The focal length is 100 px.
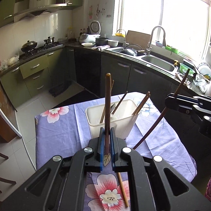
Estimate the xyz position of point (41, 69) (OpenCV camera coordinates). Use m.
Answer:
(-1.022, -0.568, 1.267)

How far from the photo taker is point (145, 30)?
1084mm

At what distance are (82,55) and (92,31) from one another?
60.2 centimetres

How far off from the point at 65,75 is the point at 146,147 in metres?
1.905

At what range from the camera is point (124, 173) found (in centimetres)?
27.2

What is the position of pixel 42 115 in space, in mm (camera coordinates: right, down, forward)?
(-320, 48, 435)

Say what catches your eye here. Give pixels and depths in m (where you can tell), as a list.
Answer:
- bench (62, 130): 0.385 m
- white utensil holder (123, 126): 0.284 m
- dark chopstick (107, 104)
- pale chopstick (123, 190): 0.228 m

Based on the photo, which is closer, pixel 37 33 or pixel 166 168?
pixel 166 168

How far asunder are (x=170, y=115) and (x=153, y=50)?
2.889 ft

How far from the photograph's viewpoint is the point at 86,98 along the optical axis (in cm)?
161.9

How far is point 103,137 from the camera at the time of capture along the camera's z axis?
100 millimetres

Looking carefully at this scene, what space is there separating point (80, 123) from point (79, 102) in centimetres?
118.7

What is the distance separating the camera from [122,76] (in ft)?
3.312

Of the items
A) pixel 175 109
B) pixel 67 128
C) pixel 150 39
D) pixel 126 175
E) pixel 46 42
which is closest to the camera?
pixel 175 109

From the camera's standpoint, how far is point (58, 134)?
1.214ft

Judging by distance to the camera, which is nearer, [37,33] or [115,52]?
[115,52]

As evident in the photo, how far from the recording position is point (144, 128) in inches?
16.13

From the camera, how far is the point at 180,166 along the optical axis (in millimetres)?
264
